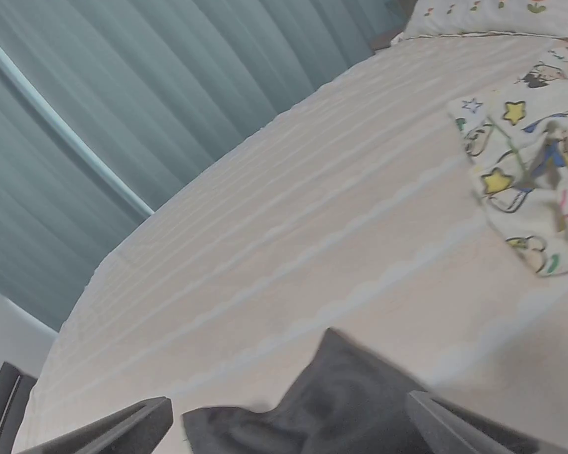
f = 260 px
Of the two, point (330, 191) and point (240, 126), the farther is point (240, 126).
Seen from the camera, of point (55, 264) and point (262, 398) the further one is point (55, 264).
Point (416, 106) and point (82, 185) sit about 1542 millimetres from each other.
